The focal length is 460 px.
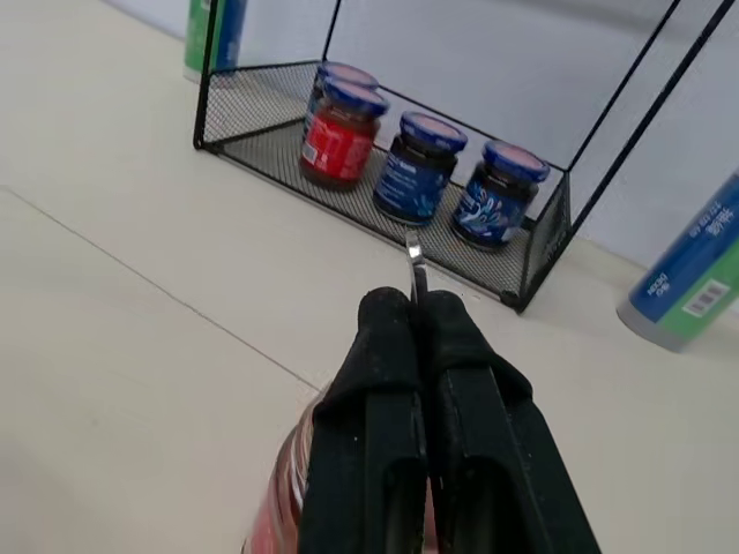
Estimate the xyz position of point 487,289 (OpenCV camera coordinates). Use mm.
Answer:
(93, 9, 339)

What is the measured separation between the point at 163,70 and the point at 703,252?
54.2 centimetres

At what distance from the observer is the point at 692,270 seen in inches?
13.10

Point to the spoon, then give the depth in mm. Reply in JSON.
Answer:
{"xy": [413, 256], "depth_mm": 110}

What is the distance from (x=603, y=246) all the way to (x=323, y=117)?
337 mm

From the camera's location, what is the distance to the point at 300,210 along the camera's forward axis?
352 millimetres

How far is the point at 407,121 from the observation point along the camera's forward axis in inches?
14.01

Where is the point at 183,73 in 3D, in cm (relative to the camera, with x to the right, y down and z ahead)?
(-20.4, -23.1, 51.4)

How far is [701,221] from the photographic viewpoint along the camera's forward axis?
333mm

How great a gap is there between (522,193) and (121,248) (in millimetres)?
289

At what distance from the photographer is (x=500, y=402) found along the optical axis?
2.48 inches

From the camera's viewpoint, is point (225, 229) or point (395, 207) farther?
point (395, 207)

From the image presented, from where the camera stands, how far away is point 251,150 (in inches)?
15.97

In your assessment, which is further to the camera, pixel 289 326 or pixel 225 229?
pixel 225 229

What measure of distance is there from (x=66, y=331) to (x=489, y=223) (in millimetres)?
303

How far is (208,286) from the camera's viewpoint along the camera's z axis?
24.9 cm

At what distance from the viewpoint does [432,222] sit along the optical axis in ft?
1.343

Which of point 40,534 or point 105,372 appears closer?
point 40,534
